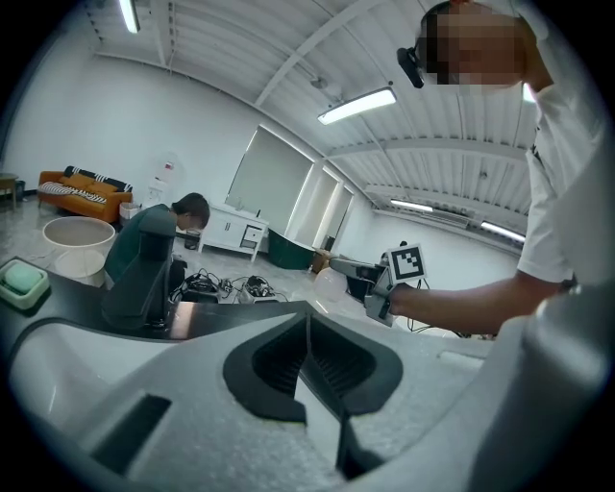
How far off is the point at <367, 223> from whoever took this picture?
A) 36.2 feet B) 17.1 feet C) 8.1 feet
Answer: B)
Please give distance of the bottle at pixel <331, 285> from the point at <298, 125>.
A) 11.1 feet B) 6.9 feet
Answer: A)
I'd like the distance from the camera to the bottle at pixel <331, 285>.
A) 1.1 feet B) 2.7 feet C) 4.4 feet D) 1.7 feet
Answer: A)
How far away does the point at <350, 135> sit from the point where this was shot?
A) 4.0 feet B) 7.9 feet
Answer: B)
